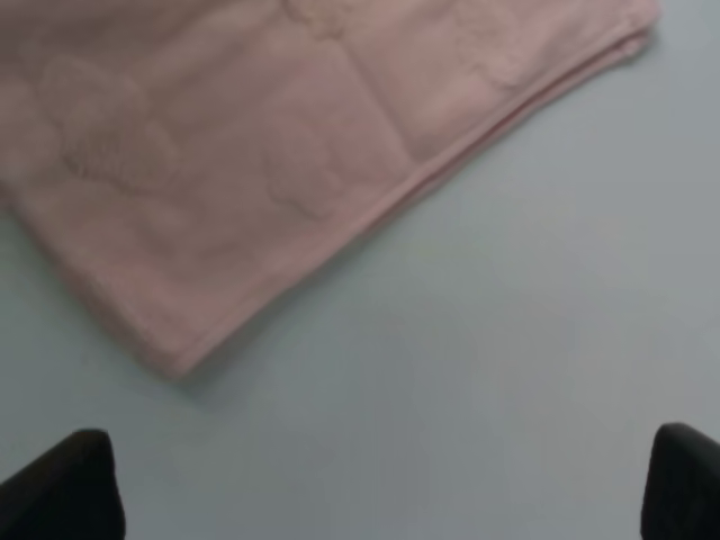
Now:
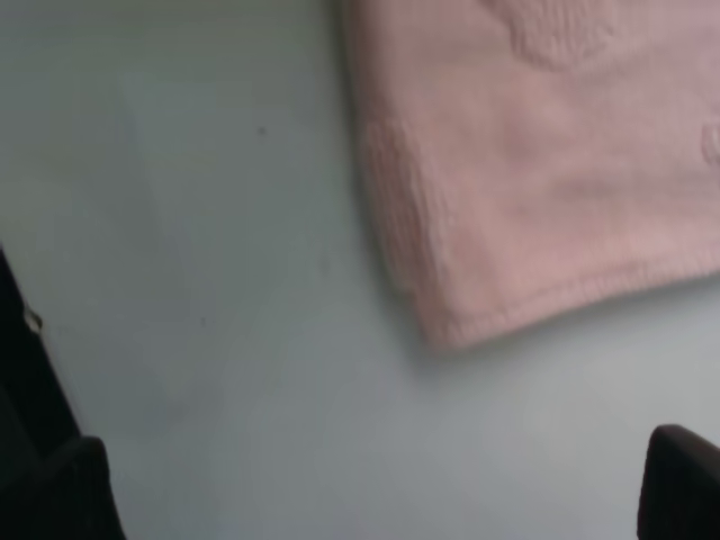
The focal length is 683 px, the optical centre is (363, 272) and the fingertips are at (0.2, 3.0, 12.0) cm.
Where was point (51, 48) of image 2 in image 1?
out of view
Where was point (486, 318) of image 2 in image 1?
[190, 349]
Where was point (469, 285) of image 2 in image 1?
[167, 333]
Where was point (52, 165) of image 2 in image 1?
out of view
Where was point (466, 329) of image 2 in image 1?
[181, 360]
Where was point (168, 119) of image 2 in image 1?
out of view
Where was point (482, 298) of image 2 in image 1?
[181, 338]
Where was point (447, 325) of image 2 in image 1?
[169, 364]
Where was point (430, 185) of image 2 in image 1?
[108, 287]
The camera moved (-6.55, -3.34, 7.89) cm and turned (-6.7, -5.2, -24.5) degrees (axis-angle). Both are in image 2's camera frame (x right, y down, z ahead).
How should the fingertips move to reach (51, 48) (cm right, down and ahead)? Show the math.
Match in image 1: out of view, so can't triangulate
Depth ~ 15.0 cm
Right of the camera = (x - centre x) * depth / focal length = (51 - 363) * 15.0 / 683 = -6.9 cm
Down from the camera = (y - centre y) * depth / focal length = (48 - 272) * 15.0 / 683 = -4.9 cm
From the fingertips = (right, down, depth) - fingertips = (-6.9, -4.9, 15.0) - (0.2, 3.0, 12.0) = (-7.1, -7.9, 3.0) cm
Would closing now pinch that exact spot? no
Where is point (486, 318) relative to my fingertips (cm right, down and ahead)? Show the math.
Match in image 1: (190, 349)
Lens distortion: small
Corrected for the turn = (190, 349) rotated by (6.7, 5.2, 24.5) degrees = (254, 206)
Disparity in x = 254 - 486 = -232 px
Pixels from centre = 254 - 363 = -109 px
Depth = (focal length * move right - pixels from centre * move ahead) / disparity = (683 * (-6.55) - (-109) * 7.89) / (-232) = (-4473.65 - (-860.01)) / (-232) = -3613.64 / (-232) = 15.6 cm
Right of the camera = (x - centre x) * depth / focal length = (486 - 363) * 15.6 / 683 = 2.8 cm
Down from the camera = (y - centre y) * depth / focal length = (318 - 272) * 15.6 / 683 = 1.1 cm
From the fingertips = (right, down, depth) - fingertips = (2.8, 1.1, 15.6) - (0.2, 3.0, 12.0) = (2.6, -1.9, 3.6) cm
Would closing now pinch that exact spot? no
